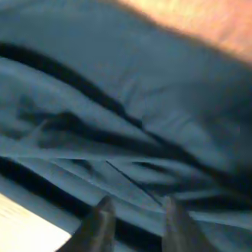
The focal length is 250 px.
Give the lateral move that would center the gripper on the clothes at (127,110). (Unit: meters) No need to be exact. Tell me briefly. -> For the clothes at (127,110): 0.01 metres to the left.
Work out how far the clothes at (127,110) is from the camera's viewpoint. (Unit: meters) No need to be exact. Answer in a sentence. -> It's roughly 0.18 metres from the lens.
